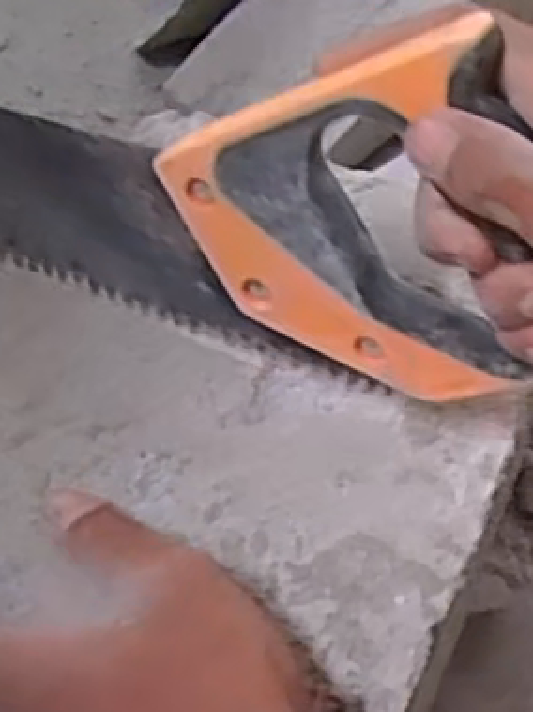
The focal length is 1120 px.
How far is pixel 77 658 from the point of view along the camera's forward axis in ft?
1.052

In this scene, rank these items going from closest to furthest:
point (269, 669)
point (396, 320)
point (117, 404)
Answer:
point (269, 669)
point (396, 320)
point (117, 404)

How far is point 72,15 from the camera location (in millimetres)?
668

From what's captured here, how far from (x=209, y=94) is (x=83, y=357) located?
0.750 ft

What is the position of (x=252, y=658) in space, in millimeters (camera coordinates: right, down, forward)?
(-3, 79, 308)

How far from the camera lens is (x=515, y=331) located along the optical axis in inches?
12.90

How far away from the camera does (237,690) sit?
0.300 metres

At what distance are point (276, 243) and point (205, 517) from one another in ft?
0.298

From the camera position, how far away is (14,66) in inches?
25.09

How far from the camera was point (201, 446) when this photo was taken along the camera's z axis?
0.386 metres

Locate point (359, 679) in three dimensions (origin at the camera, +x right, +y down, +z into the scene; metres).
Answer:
(0.027, 0.092, 0.334)

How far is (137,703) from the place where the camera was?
309 mm

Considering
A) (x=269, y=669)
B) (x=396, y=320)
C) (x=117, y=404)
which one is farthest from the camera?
(x=117, y=404)

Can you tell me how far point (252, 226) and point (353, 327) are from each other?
4.6cm

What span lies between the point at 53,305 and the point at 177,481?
90 millimetres

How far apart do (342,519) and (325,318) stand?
6.4 cm

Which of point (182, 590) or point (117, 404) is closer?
point (182, 590)

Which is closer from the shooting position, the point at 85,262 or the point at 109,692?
the point at 109,692

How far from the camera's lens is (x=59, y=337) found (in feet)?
1.357

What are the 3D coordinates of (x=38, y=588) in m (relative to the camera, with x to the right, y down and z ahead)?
(-0.069, 0.070, 0.355)

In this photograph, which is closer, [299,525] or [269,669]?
[269,669]

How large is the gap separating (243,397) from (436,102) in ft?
0.455

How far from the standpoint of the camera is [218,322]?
1.318 feet
